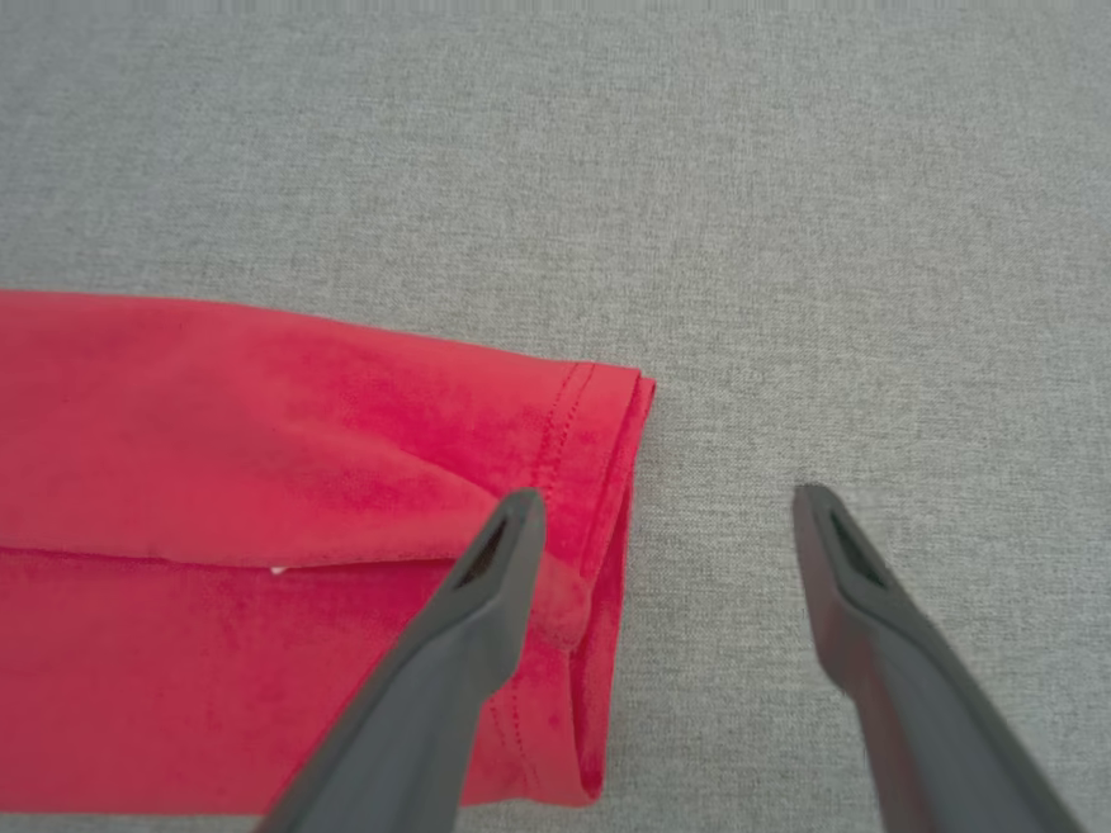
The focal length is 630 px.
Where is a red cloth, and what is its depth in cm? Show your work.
Location: (109, 452)
Edges: (230, 812), (242, 307)
Size in pixels = √((242 - 230)² + (812 - 307)²) = 505 px
Physical size ≈ 12.5 cm
Depth = focal length × physical size / size in pixels = 630 × 12.5 / 505 = 15.6 cm
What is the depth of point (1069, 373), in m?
0.203
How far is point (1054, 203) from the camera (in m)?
0.225
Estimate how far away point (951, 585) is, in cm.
18.1
